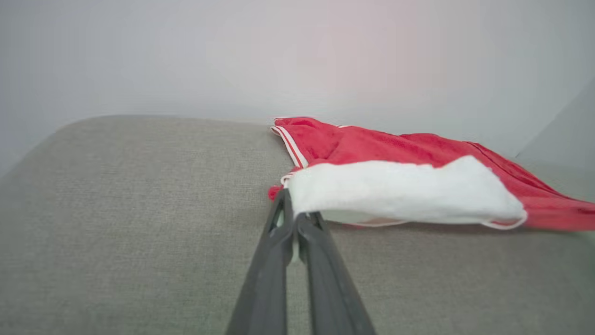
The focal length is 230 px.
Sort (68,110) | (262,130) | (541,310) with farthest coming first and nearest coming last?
(68,110)
(262,130)
(541,310)

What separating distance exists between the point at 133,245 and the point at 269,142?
7.48 inches

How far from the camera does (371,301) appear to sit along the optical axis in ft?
0.580

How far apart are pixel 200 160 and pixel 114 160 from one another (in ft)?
0.311

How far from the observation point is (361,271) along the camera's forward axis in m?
0.193

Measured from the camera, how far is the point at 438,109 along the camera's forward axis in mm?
496

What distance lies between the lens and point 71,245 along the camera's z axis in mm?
177

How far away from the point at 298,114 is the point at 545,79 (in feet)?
1.733

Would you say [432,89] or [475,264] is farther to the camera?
[432,89]

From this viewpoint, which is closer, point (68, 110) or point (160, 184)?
point (160, 184)

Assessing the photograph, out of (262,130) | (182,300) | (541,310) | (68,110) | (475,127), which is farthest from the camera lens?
(475,127)

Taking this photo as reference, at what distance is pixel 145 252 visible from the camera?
0.594 ft

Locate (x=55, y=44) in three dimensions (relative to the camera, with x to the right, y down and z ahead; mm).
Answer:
(-409, -210, 369)

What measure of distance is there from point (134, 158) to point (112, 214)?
80 millimetres

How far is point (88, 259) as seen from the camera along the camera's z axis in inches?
6.73

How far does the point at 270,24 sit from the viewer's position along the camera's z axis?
1.235ft

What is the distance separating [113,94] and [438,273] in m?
0.585

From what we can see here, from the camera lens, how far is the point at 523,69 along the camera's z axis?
450 mm

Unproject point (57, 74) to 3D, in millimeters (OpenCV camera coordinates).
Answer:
(-438, -171, 401)

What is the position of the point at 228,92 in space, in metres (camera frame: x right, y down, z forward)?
(-0.132, -0.144, 0.447)

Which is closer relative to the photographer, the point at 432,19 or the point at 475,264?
the point at 475,264

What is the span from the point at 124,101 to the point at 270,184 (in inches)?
15.46

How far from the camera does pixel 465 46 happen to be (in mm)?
416
